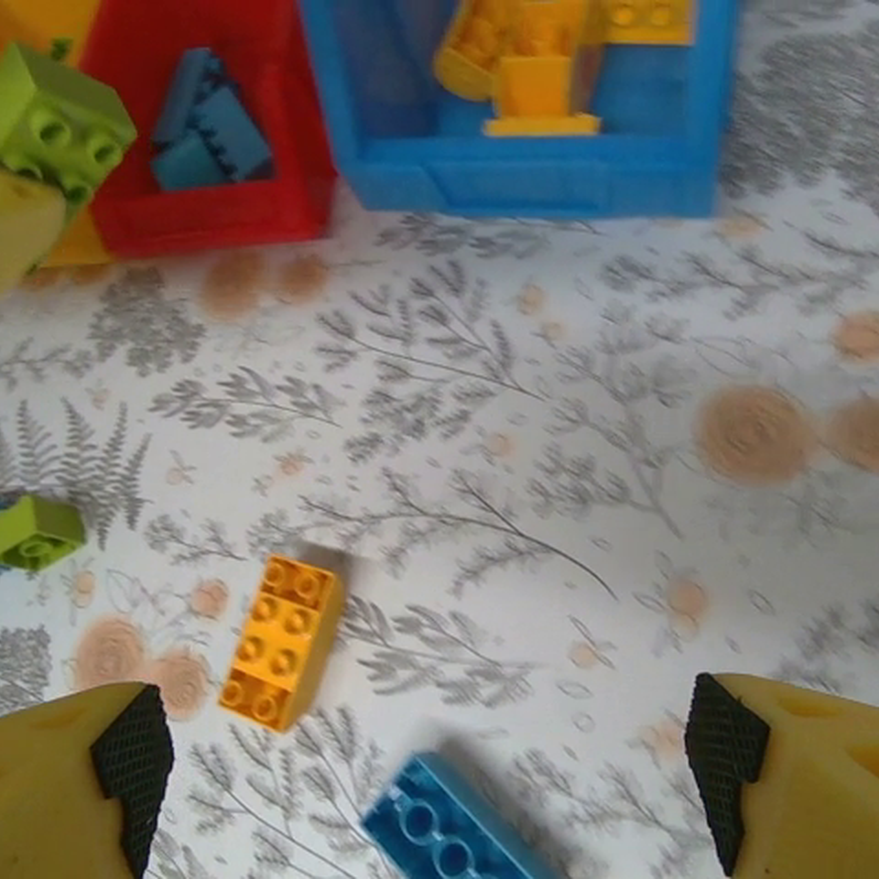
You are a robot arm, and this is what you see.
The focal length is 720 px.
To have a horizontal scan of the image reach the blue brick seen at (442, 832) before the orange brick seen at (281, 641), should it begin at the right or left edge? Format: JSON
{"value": "right"}
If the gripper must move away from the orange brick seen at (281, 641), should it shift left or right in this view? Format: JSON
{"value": "right"}
